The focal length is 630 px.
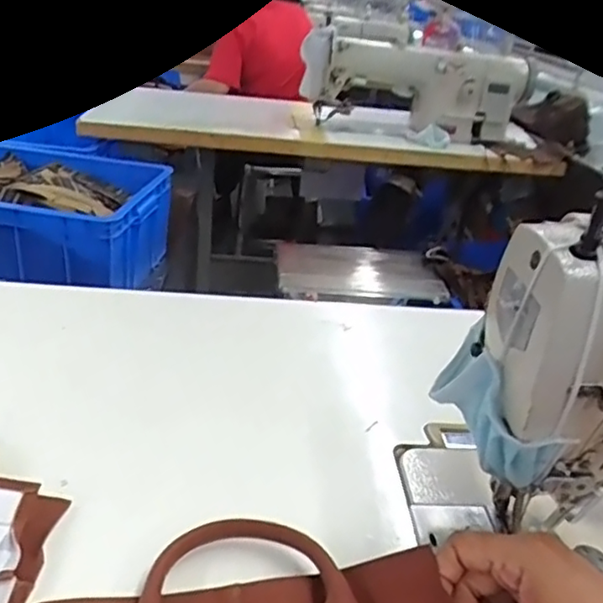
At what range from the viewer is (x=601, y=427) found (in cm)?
34.8

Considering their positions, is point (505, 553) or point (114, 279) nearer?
point (505, 553)

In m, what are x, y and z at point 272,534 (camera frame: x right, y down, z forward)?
(-0.018, 0.147, 0.399)

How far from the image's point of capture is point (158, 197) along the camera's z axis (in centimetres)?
126.0

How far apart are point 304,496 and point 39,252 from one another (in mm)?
809

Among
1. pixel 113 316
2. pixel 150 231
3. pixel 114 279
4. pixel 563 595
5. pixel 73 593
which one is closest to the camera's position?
pixel 563 595

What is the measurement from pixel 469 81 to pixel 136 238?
2.825ft

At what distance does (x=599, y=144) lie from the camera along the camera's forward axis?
2.094 metres

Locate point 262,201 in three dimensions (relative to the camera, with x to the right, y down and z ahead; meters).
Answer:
(-0.182, -0.467, 2.947)

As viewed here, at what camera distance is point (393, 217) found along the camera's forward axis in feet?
5.603

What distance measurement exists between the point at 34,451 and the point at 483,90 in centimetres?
133.3

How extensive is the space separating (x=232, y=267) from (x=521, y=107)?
35.68 inches

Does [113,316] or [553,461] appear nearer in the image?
[553,461]

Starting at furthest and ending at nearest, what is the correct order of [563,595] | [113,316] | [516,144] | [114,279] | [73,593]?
1. [516,144]
2. [114,279]
3. [113,316]
4. [73,593]
5. [563,595]

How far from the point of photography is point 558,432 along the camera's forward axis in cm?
34.9

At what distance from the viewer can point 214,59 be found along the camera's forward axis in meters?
2.012

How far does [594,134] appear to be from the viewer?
212.9 centimetres

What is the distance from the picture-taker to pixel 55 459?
45.5 cm

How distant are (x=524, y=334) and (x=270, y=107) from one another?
1383 millimetres

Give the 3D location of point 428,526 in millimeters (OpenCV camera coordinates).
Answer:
(91, 161, 451)

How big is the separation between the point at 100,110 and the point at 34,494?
1.434 metres

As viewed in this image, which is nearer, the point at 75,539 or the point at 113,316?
the point at 75,539

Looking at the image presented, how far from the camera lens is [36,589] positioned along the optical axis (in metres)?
0.363
